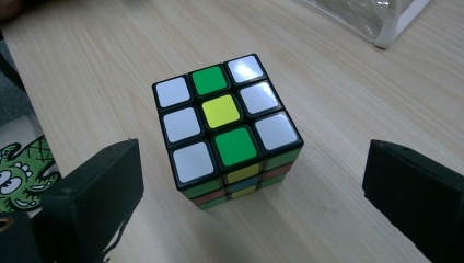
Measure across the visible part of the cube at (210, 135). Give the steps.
Real span ≈ 5.5 cm
Edge pixels: (166, 149), (287, 112)
Span in the image = √((287 − 166)² + (149 − 112)²) = 127 px
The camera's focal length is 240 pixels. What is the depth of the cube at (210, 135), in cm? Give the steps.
Depth = focal length × real span ÷ span in the image = 240 × 5.5 ÷ 127 = 10.4 cm
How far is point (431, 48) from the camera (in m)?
0.19
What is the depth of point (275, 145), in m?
0.10
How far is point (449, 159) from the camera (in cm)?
15.0
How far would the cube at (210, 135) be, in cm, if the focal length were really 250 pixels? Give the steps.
Depth = focal length × real span ÷ span in the image = 250 × 5.5 ÷ 127 = 10.8 cm
